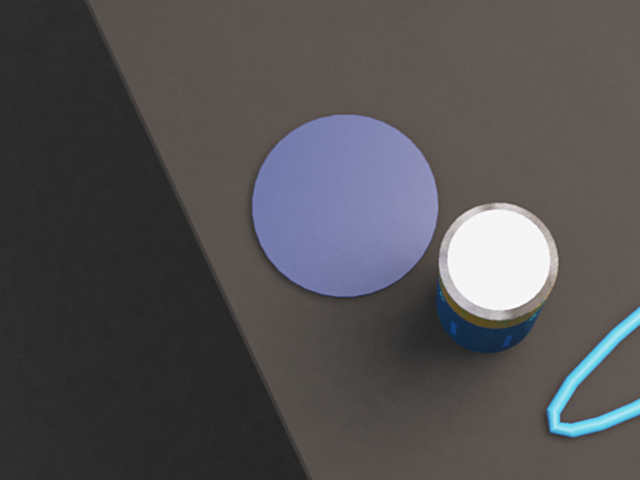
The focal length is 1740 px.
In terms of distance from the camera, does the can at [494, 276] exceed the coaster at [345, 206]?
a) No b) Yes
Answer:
a
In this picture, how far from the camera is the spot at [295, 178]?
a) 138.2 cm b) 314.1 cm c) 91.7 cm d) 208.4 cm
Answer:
c
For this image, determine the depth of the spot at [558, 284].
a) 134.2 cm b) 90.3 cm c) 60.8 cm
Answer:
b
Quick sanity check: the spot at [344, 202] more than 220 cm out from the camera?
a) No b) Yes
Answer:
a
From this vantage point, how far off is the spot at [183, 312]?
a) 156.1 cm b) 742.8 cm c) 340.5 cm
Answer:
a
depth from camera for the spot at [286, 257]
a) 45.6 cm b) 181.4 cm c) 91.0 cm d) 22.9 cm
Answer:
c
